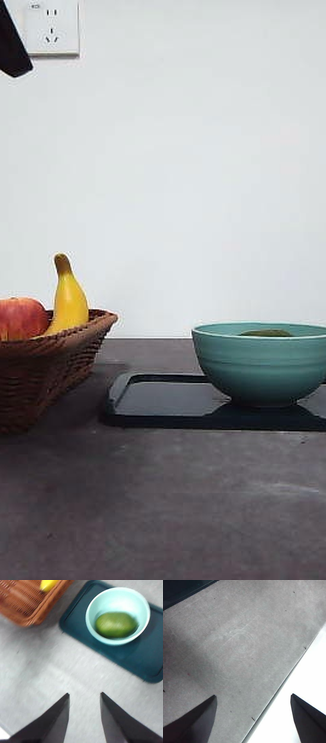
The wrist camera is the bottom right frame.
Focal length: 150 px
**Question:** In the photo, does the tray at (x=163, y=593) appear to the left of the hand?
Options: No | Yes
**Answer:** Yes

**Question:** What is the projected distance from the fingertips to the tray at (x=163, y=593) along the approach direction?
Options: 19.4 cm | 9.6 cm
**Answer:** 19.4 cm

